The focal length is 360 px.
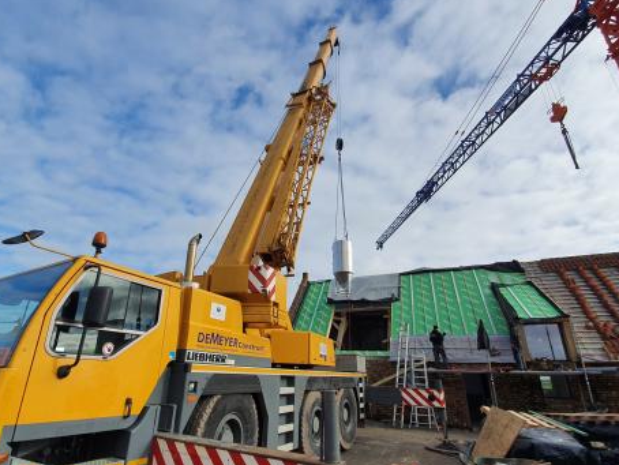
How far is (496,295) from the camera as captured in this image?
14429mm

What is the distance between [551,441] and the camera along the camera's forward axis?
5.49 m

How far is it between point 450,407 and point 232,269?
987 centimetres

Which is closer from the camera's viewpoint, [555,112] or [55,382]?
[55,382]

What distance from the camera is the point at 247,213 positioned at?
6528mm

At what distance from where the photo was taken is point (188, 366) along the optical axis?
149 inches

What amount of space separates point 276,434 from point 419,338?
9.67 m

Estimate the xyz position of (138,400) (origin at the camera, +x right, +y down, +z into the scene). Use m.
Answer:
(-1.67, 1.64, 3.35)

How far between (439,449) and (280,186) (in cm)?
657

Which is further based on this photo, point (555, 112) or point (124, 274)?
point (555, 112)

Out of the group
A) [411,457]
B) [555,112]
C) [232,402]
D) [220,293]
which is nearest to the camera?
[232,402]

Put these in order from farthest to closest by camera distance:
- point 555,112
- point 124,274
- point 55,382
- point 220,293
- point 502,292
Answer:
point 555,112
point 502,292
point 220,293
point 124,274
point 55,382

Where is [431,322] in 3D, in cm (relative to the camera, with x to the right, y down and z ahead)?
(467, 352, 1423)

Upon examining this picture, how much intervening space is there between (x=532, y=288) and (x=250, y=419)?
46.1 feet

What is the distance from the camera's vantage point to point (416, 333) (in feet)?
45.4

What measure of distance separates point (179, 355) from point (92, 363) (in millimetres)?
992

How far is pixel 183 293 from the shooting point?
4213mm

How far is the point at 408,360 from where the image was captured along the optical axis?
12.8 m

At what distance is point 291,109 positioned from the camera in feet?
27.5

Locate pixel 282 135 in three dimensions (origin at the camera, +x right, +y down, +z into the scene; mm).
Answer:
(-586, -2007, 7759)

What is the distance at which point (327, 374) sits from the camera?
6700 millimetres

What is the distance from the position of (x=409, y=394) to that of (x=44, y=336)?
813 centimetres

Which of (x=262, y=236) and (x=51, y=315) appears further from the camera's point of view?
(x=262, y=236)
